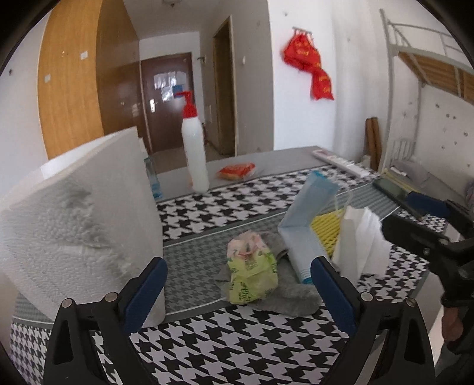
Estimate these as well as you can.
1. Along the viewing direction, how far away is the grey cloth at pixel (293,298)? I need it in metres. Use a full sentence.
The camera sees the grey cloth at pixel (293,298) at a depth of 0.154 meters.
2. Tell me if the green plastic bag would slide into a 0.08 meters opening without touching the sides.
yes
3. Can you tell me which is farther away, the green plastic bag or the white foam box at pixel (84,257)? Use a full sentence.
Of the green plastic bag and the white foam box at pixel (84,257), the more remote from the camera is the green plastic bag.
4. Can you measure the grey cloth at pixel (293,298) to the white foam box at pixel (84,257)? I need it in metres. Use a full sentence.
The distance separating the grey cloth at pixel (293,298) and the white foam box at pixel (84,257) is roughly 0.177 meters.
